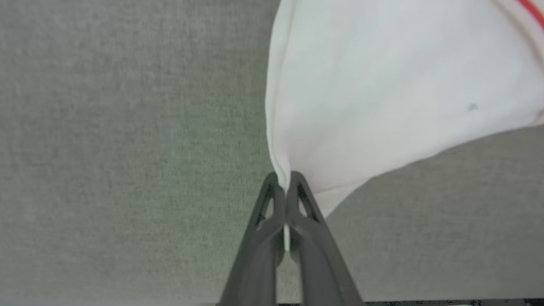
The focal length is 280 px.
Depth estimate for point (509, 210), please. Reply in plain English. Point (509, 210) appears at a camera distance of 5.2 inches.
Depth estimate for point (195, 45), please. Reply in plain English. Point (195, 45) appears at a camera distance of 4.4 inches.
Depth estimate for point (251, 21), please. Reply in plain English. Point (251, 21) appears at a camera distance of 4.3 inches.
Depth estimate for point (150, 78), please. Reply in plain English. Point (150, 78) appears at a camera distance of 4.6 inches.
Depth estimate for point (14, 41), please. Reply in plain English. Point (14, 41) appears at a camera distance of 4.5 inches.
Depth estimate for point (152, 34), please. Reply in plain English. Point (152, 34) appears at a camera distance of 4.4 inches.
